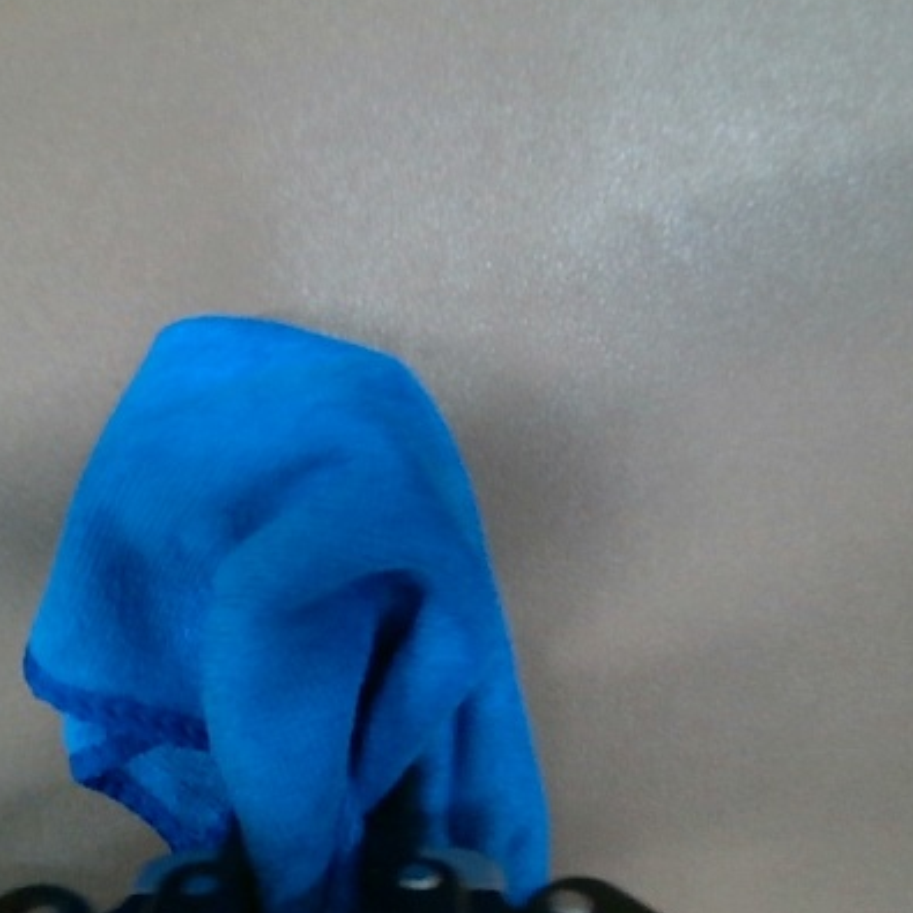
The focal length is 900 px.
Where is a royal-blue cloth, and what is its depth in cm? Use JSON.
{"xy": [269, 636], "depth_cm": 12.3}
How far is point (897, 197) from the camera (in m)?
0.139
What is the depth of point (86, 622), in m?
0.137
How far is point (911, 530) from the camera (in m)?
0.147
